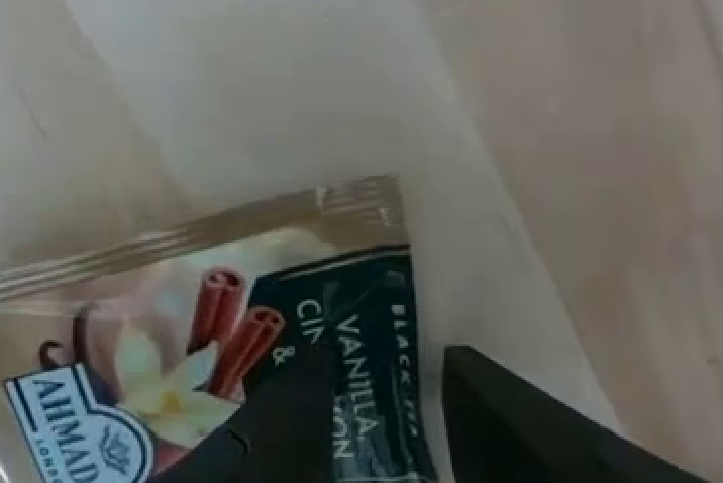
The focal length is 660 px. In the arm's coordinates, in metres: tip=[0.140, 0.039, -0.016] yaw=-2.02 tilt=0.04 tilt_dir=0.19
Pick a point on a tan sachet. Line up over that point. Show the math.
Tan sachet: pixel (172, 362)
Where the gripper would land: (387, 366)
Gap right in the picture ≈ -0.035 m
Gap up in the picture ≈ 0.002 m
Picture right, in the arm's axes = (cos(yaw), sin(yaw)) = (cos(-2.02), sin(-2.02)) = (-0.434, -0.901)
Picture up, in the arm's axes = (-sin(yaw), cos(yaw)) = (0.901, -0.434)
Move = gap right × picture right + gap up × picture up = -0.035 × (-0.434, -0.901) + 0.002 × (0.901, -0.434) = (0.017, 0.031) m
Target = tip + move = (0.140, 0.039) + (0.017, 0.031) = (0.157, 0.070) m
Distance to move = √(0.017² + 0.031²) = 0.035 m
Lined up before moving (within 0.02 m)? 0.035 ≥ 0.02, so no
